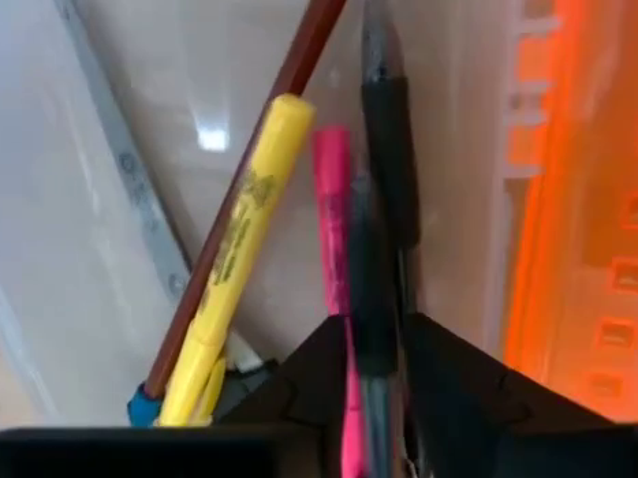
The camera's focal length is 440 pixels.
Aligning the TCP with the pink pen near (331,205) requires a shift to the left.
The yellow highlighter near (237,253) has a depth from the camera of 4.1 inches.
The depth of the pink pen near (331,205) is 4.0 inches.
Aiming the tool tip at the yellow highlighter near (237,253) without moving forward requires 1.3 inches to the left and 0.7 inches up.
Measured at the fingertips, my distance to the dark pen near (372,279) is 0.7 inches.
